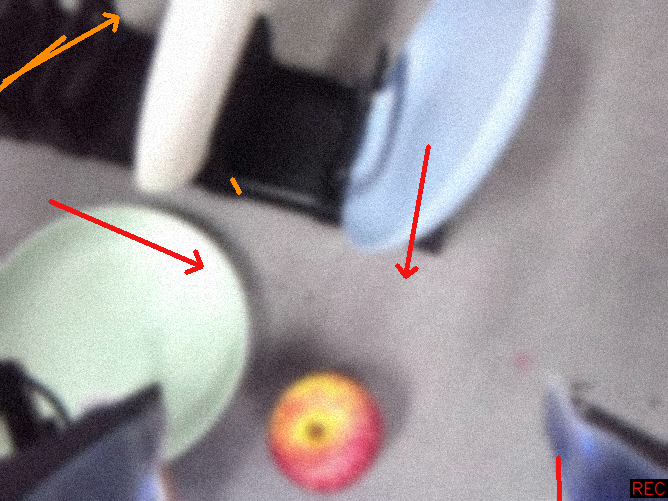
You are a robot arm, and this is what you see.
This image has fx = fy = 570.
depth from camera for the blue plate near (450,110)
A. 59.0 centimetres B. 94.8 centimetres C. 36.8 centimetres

C. 36.8 centimetres

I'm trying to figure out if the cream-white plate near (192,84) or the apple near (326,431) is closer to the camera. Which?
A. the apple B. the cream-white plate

B. the cream-white plate

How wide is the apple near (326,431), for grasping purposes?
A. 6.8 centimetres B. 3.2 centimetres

A. 6.8 centimetres

